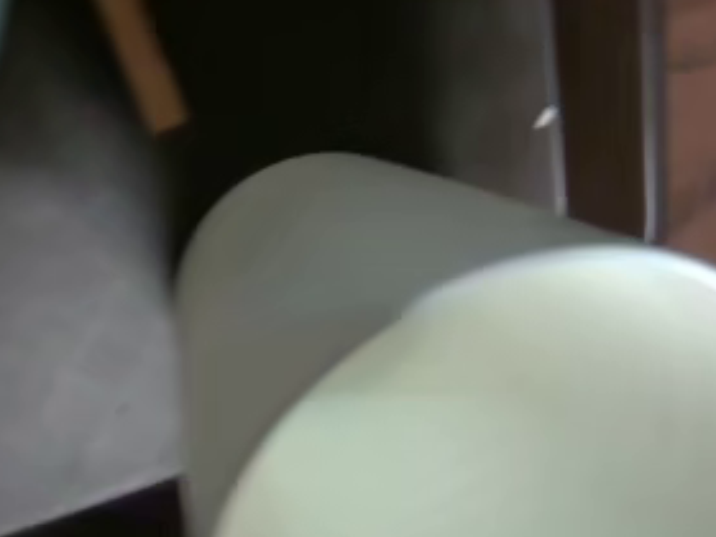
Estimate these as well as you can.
<question>depth of the point at (574, 85)
(Unit: meters) Round it.</question>
<answer>0.17 m.</answer>
<question>Say the depth of the point at (49, 451). (Unit: meters) Round it.</question>
<answer>0.16 m.</answer>
<question>What's the distance to the point at (510, 267) from the camera position in meters? Round it.</question>
<answer>0.08 m.</answer>
